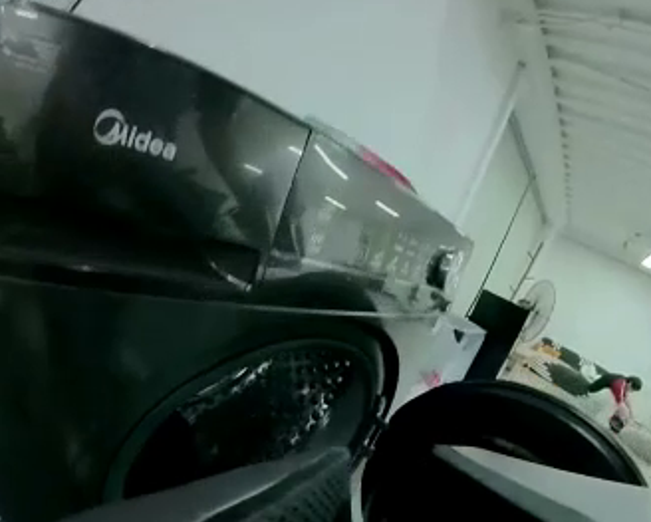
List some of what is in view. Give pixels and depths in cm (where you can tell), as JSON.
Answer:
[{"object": "door", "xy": [524, 415]}, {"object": "machine", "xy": [137, 233], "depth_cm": 16.8}]

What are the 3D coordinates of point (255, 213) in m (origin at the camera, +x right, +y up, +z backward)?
(-0.048, 0.032, -0.206)

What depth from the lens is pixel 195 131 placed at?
0.169 m

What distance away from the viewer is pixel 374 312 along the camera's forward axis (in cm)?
32.4

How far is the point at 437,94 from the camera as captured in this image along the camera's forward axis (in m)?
1.349

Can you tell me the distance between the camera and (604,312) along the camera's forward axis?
3.770 m

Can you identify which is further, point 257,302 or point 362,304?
point 362,304

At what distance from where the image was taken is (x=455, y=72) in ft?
4.471

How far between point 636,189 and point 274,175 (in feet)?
13.327

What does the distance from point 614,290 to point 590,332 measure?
878 mm

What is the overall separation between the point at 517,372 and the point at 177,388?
4.881m

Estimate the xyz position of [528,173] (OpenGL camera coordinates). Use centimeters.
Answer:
(228.6, 109.4, -294.0)

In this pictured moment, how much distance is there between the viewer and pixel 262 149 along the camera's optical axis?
195mm

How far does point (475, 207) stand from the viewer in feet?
7.473

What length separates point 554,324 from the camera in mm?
4394

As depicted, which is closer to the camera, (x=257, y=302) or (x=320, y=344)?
(x=257, y=302)

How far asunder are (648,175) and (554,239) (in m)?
3.022
